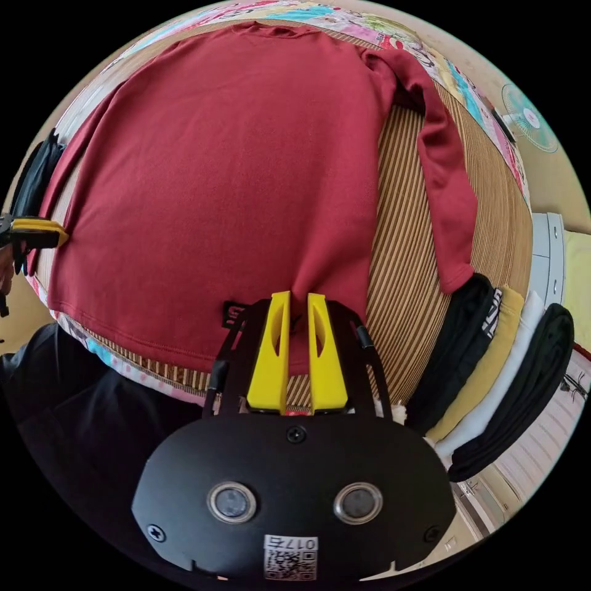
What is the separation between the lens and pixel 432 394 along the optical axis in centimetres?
22.3

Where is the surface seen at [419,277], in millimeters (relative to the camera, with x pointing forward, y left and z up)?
(177, -155, 28)

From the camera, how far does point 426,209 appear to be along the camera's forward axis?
0.537ft

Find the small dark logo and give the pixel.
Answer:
(233,313)

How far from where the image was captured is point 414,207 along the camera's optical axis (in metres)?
0.16

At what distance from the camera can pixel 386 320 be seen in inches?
7.06

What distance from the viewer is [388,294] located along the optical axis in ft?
0.57

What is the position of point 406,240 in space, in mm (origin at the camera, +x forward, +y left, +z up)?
(166, -131, 69)

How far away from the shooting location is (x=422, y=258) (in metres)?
0.18

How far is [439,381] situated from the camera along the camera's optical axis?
8.43 inches

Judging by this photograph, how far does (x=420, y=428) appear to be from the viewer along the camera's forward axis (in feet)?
0.75
